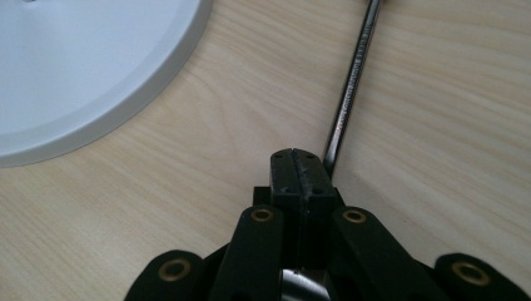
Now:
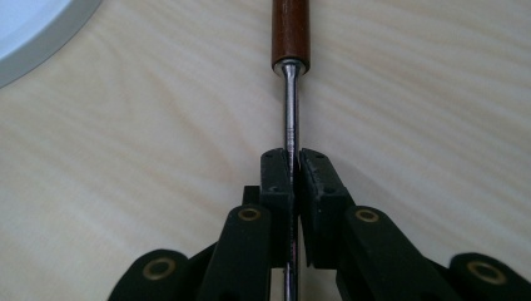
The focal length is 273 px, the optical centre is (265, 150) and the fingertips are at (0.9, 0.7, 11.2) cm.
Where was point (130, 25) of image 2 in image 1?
[227, 65]
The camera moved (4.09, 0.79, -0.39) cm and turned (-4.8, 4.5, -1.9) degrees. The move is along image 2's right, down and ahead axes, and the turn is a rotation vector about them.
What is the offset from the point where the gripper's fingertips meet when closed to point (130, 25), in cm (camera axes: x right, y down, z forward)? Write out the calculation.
Match in image 1: (227, 65)
Lens distortion: small
Without the rotation = (227, 65) rotated by (4.8, -4.5, 1.9) degrees = (207, 36)
Disparity in x = 207 - 130 = 77 px
Pixels from centre = 207 - 265 = -58 px
Depth = (focal length · move right - pixels from centre · move ahead) / disparity = (273 · 4.09 - (-58) · (-0.39)) / 77 = (1116.57 - 22.62) / 77 = 1093.95 / 77 = 14.2 cm
Right of the camera = (x - centre x) · depth / focal length = (130 - 265) · 14.2 / 273 = -7.0 cm
Down from the camera = (y - centre y) · depth / focal length = (25 - 150) · 14.2 / 273 = -6.5 cm
From the fingertips = (right, down, depth) - fingertips = (-7.0, -6.5, 14.2) - (0.9, 0.7, 11.2) = (-7.9, -7.2, 3.0) cm
Between the fingers? no
